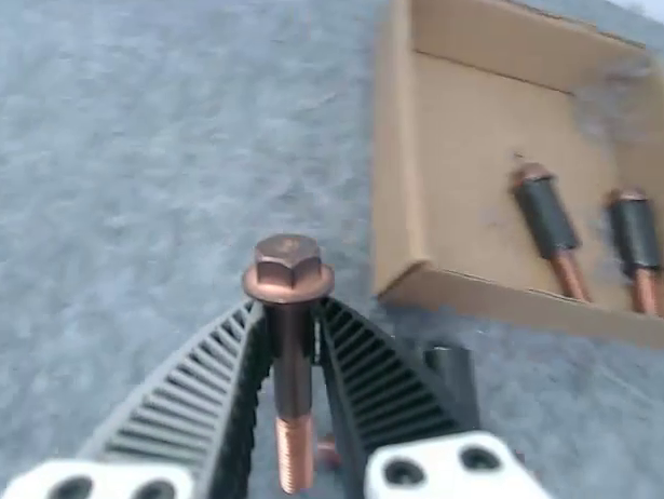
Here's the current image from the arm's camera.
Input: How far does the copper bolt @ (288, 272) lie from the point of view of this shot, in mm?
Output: 112 mm
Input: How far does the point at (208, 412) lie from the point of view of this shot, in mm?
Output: 89 mm
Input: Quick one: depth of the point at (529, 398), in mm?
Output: 205 mm
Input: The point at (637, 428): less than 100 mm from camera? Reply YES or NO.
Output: NO
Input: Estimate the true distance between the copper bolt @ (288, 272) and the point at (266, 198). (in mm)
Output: 115 mm
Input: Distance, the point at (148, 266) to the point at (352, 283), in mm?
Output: 86 mm
